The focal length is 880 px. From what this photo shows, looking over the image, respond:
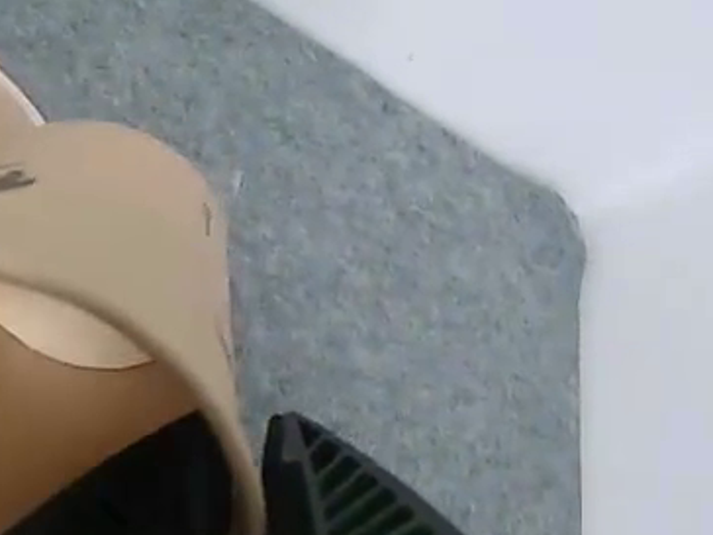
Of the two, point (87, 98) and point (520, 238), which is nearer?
point (87, 98)

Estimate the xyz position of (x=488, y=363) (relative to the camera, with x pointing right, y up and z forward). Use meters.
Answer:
(0.078, -0.057, 0.527)

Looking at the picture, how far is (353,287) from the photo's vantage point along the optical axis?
0.471 m

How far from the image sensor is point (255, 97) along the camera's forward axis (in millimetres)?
462

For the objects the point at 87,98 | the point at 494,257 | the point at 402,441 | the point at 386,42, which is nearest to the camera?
the point at 87,98

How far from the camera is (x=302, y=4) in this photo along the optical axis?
0.486 metres

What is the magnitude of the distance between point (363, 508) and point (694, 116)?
1.624ft

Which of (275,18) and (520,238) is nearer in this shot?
(275,18)

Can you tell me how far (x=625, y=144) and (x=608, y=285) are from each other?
9.4cm

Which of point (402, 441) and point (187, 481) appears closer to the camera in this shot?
point (187, 481)

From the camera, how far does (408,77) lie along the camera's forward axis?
1.748ft

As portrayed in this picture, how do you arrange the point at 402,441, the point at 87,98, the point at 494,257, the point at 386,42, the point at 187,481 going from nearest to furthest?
1. the point at 187,481
2. the point at 87,98
3. the point at 402,441
4. the point at 386,42
5. the point at 494,257

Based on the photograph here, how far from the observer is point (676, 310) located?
0.555 metres

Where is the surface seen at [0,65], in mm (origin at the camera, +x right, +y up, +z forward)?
(-150, 85, 368)

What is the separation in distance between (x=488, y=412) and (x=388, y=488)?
1.356 feet

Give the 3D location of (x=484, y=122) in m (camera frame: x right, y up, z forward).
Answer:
(0.081, 0.092, 0.566)

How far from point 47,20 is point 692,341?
0.400 m

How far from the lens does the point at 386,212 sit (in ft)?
1.656

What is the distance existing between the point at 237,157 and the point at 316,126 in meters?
0.063

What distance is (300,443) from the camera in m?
0.121

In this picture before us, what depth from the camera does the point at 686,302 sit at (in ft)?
1.812

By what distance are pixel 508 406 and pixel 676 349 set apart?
0.109 m

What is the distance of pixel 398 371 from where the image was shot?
0.474 meters
